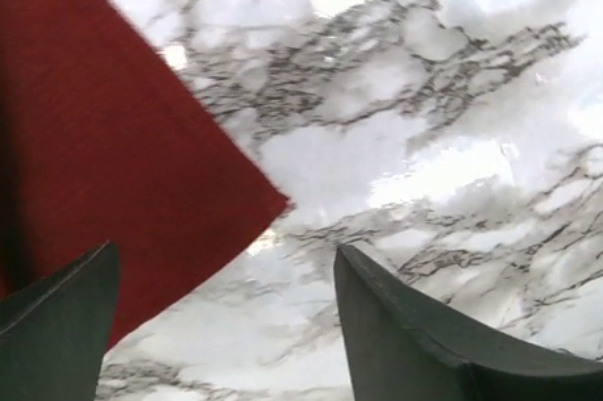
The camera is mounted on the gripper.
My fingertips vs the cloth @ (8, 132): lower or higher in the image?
lower
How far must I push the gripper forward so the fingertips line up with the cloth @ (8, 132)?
0.058 m
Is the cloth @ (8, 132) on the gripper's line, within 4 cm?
no
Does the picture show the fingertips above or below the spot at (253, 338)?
above
